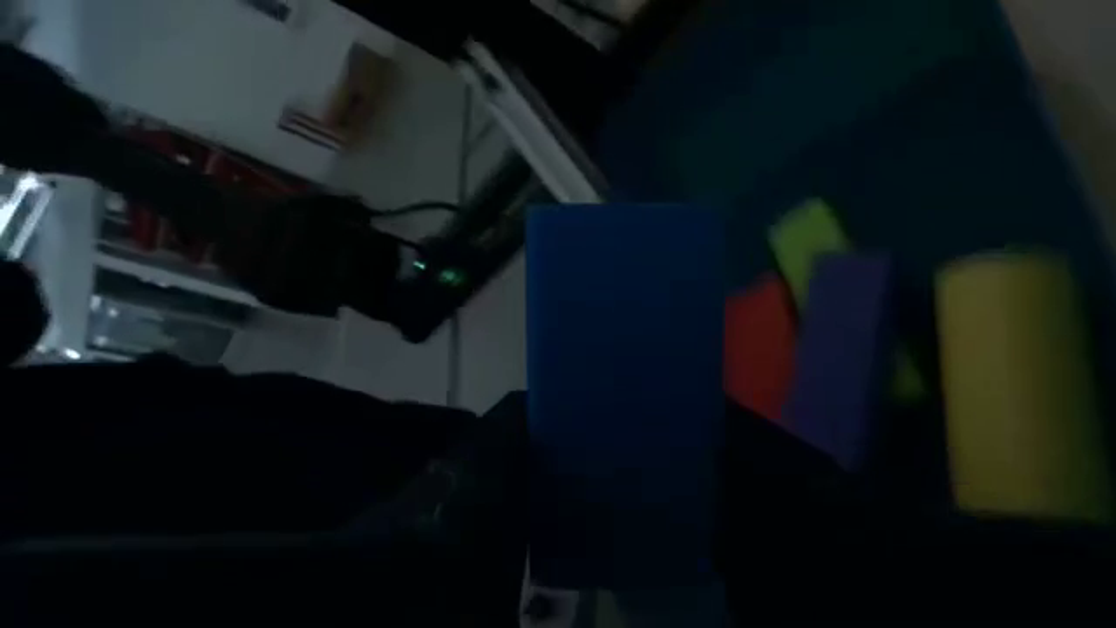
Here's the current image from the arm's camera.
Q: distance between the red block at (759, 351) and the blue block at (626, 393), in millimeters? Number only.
121

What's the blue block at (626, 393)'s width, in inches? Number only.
1.2

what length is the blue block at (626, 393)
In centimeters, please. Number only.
5.9

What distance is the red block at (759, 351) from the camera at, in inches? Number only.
7.6

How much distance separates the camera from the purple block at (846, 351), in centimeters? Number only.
15.9

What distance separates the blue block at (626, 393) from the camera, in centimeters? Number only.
8.6

